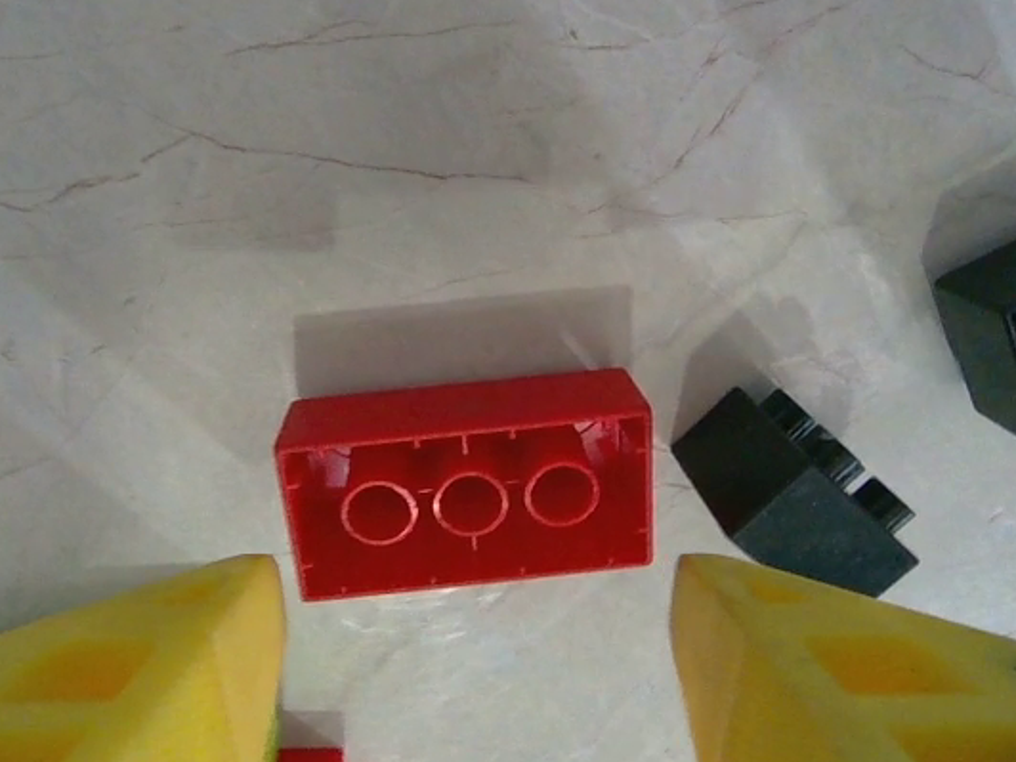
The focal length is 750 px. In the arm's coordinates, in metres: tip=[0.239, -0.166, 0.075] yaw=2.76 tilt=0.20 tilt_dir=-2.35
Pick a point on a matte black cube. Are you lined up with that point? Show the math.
Matte black cube: at (772, 472)
Going straight down, the gripper lands at: (457, 458)
Gap right in the picture ≈ 0.054 m
Gap up in the picture ≈ -0.002 m
Picture right, in the arm's axes = (cos(yaw), sin(yaw)) = (cos(2.76), sin(2.76)) = (-0.928, 0.372)
Picture up, in the arm's axes = (-sin(yaw), cos(yaw)) = (-0.372, -0.928)
Move = gap right · picture right + gap up · picture up = 0.054 · (-0.928, 0.372) + (-0.002) · (-0.372, -0.928) = (-0.049, 0.022) m
Goal = tip + move = (0.239, -0.166) + (-0.049, 0.022) = (0.190, -0.144) m
Length of the move = √((-0.049)² + 0.022²) = 0.054 m
Lined up (within 0.02 m)? 0.054 ≥ 0.02, so no
